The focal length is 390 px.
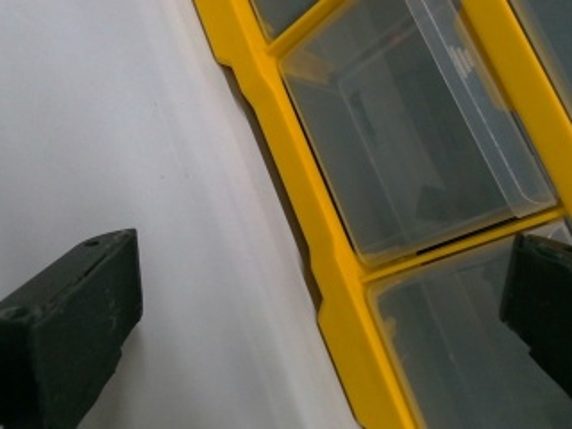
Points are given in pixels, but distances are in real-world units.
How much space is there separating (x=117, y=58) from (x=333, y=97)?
9.4 cm

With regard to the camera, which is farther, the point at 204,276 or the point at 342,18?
the point at 342,18

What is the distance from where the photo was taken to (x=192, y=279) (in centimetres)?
14.1

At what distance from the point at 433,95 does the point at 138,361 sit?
0.466 feet

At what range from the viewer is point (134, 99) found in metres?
0.154

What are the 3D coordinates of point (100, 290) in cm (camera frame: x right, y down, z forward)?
(-3.4, 1.4, 7.1)

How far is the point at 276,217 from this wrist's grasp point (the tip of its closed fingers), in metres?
0.079

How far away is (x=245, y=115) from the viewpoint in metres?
0.204

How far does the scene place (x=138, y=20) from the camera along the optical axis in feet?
0.564

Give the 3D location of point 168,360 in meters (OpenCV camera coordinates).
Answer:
(-0.037, 0.047, 0.124)

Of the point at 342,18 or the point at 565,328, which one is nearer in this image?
the point at 565,328

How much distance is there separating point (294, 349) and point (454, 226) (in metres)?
0.083

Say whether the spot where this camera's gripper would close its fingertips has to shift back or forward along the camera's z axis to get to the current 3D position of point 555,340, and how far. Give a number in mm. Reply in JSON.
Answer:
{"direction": "back", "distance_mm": 36}

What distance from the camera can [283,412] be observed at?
0.149 metres

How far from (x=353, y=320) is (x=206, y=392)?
7.1cm

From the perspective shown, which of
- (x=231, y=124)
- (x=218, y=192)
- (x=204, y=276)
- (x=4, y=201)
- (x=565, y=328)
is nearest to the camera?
(x=565, y=328)

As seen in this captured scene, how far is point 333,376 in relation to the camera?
0.581ft

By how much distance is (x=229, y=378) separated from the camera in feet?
0.452

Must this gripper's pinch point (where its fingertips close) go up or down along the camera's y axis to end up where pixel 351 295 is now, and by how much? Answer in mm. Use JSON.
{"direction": "down", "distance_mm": 29}

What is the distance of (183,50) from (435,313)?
0.545ft

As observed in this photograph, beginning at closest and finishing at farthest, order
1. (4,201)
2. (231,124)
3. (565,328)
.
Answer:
(565,328), (4,201), (231,124)

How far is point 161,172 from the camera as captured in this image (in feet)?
0.491

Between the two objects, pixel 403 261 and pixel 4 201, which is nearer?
pixel 4 201

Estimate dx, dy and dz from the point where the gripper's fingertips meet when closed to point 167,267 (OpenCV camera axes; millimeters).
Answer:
(-49, 12, 24)

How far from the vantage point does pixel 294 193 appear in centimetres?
18.9

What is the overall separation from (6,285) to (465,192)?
0.153 m

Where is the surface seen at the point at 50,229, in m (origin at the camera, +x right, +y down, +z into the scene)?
(-0.069, 0.004, 0.112)
